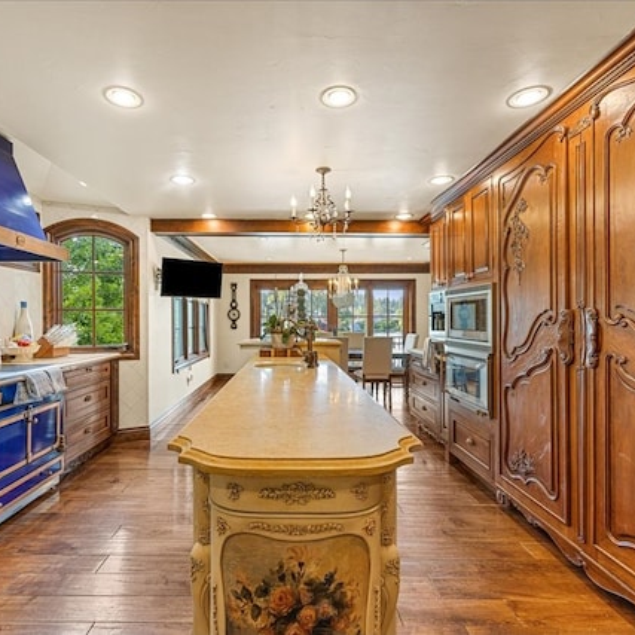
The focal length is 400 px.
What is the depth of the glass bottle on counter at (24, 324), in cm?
359.2
